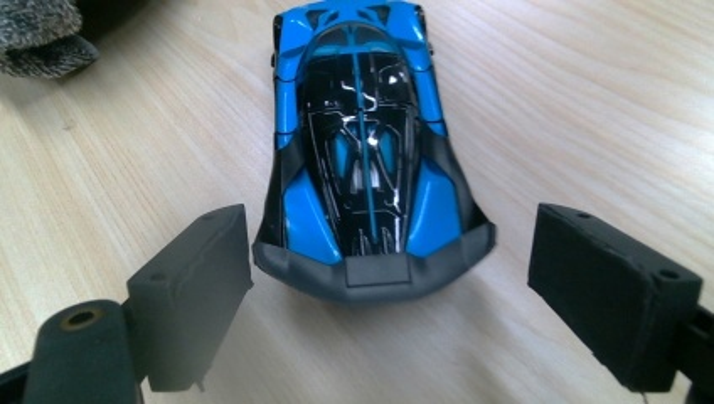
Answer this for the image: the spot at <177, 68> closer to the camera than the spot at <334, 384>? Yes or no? No
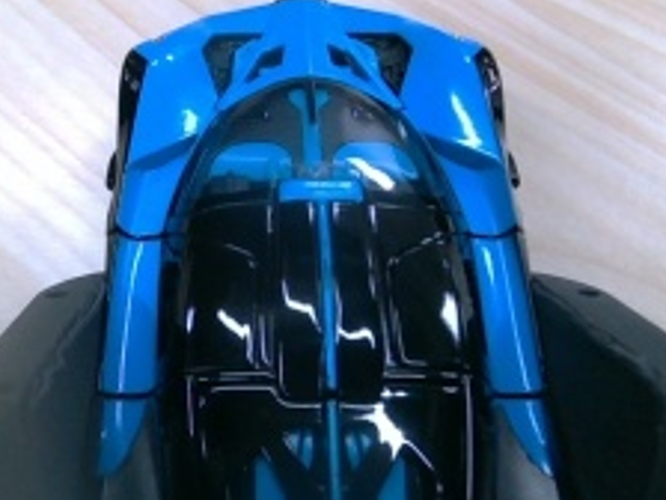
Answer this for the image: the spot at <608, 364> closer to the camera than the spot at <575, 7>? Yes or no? Yes
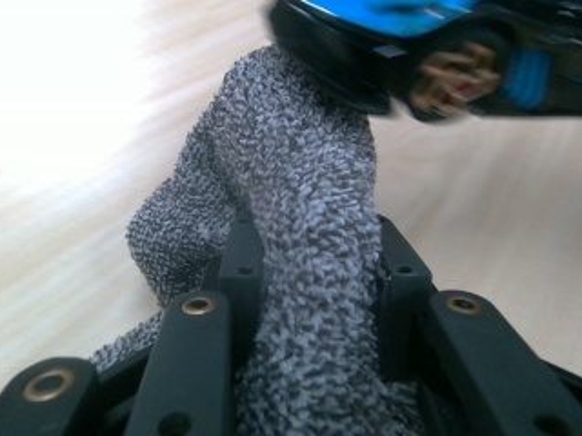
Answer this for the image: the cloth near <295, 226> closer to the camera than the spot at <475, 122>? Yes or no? Yes
